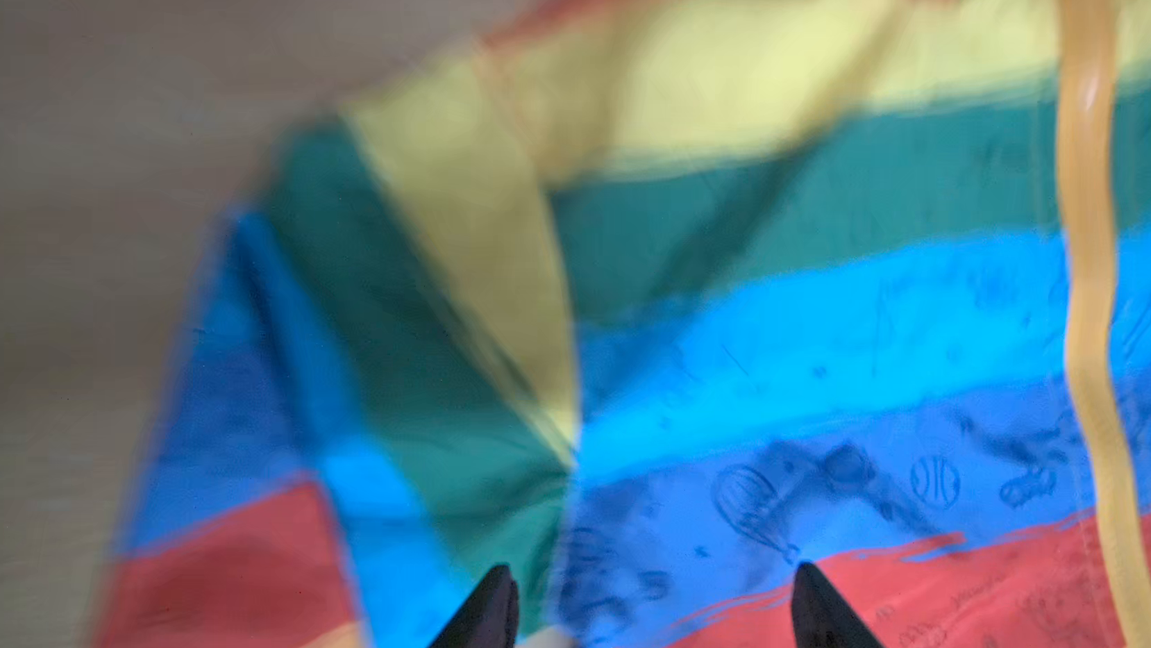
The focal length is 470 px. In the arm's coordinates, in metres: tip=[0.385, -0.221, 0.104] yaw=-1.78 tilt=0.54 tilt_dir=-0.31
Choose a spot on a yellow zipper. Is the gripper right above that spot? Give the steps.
Yellow zipper: at (1086, 98)
Spot straight below the gripper: (625, 479)
Offset right in the image ≈ 0.182 m
Offset up in the image ≈ 0.138 m
Image right, in the arm's axes = (cos(yaw), sin(yaw)) = (cos(-1.78), sin(-1.78)) = (-0.208, -0.978)
Image up, in the arm's axes = (-sin(yaw), cos(yaw)) = (0.978, -0.208)
Move = offset right · image right + offset up · image up = 0.182 · (-0.208, -0.978) + 0.138 · (0.978, -0.208) = (0.097, -0.207) m
Goal = tip + move = (0.385, -0.221) + (0.097, -0.207) = (0.482, -0.428) m
Length of the move = √(0.097² + (-0.207)²) = 0.229 m
Lined up (within 0.02 m)? 0.229 ≥ 0.02, so no
